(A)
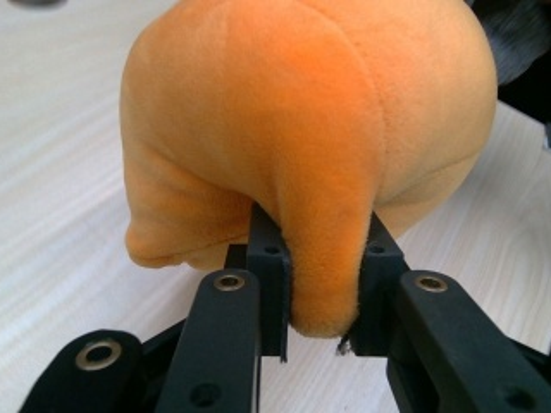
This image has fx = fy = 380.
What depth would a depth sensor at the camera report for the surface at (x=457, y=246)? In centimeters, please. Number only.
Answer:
25.7
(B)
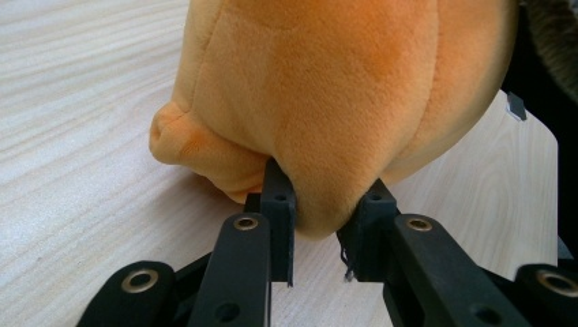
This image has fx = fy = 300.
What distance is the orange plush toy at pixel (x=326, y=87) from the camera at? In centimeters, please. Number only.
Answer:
7.1
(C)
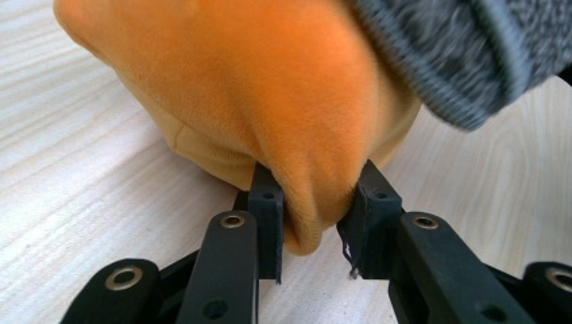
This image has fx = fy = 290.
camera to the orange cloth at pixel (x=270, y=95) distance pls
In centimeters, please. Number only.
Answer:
7.2
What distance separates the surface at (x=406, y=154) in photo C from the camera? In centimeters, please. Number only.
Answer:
18.9
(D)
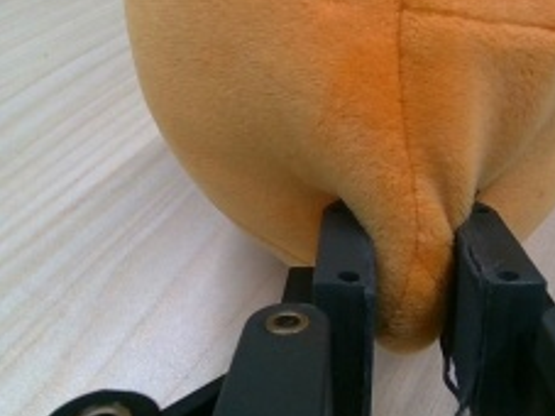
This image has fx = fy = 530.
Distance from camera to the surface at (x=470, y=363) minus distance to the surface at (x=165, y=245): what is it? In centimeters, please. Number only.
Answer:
-8.9
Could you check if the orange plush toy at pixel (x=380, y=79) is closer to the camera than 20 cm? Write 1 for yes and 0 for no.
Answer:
1
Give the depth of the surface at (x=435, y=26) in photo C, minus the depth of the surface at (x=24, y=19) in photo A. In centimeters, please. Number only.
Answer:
-23.7
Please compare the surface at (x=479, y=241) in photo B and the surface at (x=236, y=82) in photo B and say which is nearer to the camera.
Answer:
surface at (x=236, y=82) in photo B
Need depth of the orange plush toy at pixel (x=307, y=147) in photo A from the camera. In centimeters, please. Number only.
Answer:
7.1
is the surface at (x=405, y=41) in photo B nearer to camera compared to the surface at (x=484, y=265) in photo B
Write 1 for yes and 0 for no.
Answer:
1
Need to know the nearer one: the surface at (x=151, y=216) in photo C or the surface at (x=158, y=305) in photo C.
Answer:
surface at (x=158, y=305) in photo C
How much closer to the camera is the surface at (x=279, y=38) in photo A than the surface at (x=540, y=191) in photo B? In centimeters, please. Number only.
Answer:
20.0
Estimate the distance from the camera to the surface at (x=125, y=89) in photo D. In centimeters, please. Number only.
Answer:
22.8
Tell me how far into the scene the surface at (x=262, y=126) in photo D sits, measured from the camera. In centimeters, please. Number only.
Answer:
8.7
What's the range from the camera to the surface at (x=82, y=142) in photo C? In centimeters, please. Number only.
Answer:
13.4
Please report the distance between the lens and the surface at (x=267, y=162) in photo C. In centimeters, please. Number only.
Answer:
8.0
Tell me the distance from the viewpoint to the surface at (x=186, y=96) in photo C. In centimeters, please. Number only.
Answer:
7.8
